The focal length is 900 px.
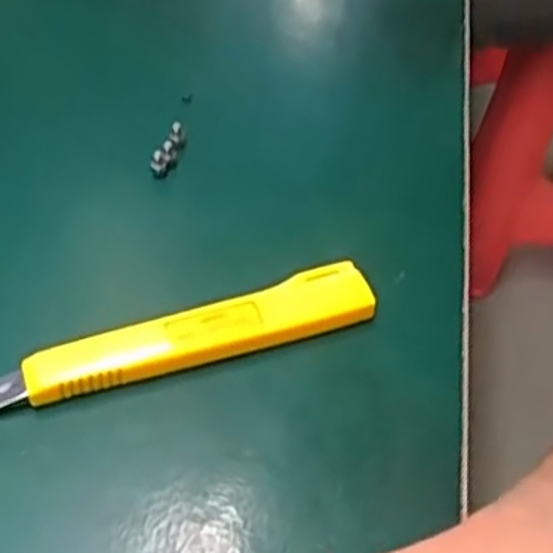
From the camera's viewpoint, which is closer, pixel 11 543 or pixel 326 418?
pixel 11 543

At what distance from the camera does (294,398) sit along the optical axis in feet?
0.910

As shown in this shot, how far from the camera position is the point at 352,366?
0.289 metres

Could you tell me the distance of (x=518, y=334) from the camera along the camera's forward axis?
1.399 metres

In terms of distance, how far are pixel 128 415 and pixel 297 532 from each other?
0.064 m

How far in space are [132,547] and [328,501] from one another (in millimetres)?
57

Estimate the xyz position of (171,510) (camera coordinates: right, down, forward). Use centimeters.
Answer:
(-3.0, 6.7, 25.3)

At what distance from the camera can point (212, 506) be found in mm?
253

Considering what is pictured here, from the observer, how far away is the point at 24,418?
272 millimetres

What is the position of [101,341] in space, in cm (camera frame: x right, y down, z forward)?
(-5.4, 2.0, 27.8)

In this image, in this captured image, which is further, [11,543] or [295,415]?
[295,415]

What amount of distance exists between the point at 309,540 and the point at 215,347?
67mm

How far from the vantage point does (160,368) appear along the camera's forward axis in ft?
0.915

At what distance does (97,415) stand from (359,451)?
81 mm

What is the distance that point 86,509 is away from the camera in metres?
0.256

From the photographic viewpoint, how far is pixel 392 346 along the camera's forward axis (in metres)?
0.296

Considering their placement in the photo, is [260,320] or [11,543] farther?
[260,320]

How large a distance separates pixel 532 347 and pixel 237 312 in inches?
47.62

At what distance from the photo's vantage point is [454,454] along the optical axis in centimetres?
27.1

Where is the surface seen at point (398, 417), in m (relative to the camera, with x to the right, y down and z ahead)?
(0.038, 0.044, 0.279)

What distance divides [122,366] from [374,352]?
0.081 metres
